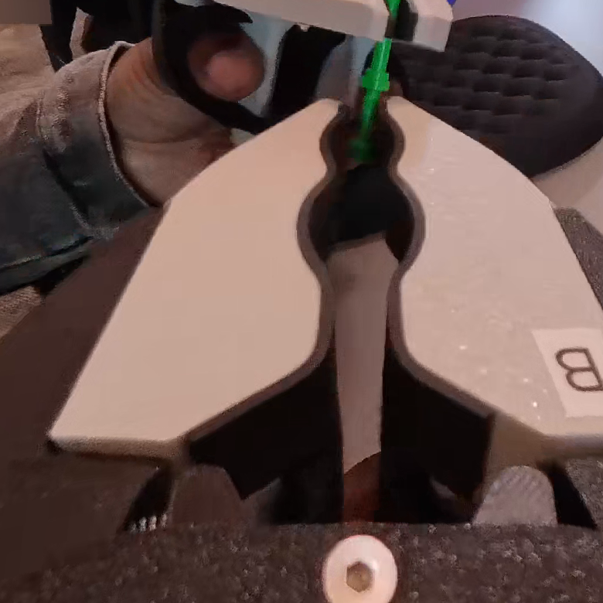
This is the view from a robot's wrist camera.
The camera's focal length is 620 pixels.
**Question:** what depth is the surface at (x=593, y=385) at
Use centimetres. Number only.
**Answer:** 7.1

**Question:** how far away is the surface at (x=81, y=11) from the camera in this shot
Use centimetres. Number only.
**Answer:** 98.1

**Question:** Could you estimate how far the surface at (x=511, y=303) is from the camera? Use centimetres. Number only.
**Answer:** 8.0

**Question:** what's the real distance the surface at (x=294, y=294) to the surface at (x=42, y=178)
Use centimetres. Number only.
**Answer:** 19.1

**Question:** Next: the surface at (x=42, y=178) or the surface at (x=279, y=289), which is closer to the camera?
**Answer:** surface at (x=279, y=289)

